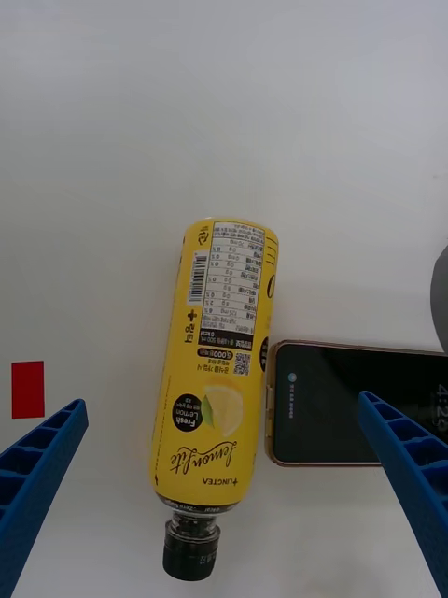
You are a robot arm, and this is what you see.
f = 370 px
What's the 3D distance the black smartphone located at (329,404) to the yellow label located at (219,374) (millimetres)? Return JSON. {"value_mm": 88}
Does the width of the yellow label located at (219,374) exceed 40 mm? Return JSON. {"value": true}
Please estimate the real-world length of the yellow label located at (219,374), taking its longest visible dimension. Measure in millimetres. Return JSON. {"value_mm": 159}
